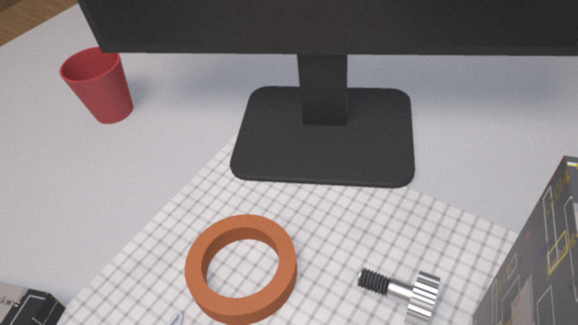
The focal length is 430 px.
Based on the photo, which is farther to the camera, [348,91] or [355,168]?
[348,91]

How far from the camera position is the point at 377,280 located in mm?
389

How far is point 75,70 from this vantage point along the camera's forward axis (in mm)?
591

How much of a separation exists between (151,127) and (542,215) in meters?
0.492

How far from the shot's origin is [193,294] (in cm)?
40.3

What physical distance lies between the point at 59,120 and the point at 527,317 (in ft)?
2.041

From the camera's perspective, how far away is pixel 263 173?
51.1cm

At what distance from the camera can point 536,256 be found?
0.811 feet

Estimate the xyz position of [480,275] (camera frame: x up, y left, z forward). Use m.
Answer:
(-0.108, -0.183, 0.416)

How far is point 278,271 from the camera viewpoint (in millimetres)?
411

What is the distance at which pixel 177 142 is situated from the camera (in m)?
0.577

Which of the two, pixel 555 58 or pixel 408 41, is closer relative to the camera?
pixel 408 41

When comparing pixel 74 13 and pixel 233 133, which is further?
pixel 74 13

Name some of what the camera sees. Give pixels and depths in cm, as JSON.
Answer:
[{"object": "monitor", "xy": [322, 57], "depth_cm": 47.9}, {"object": "bolt", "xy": [404, 293], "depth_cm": 37.7}, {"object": "cup", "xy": [100, 89], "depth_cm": 56.1}]

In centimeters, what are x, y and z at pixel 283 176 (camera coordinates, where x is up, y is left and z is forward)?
(-1.6, 0.6, 50.6)

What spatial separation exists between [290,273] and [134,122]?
0.339 meters

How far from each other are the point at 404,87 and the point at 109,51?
1.260 feet

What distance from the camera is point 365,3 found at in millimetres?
414
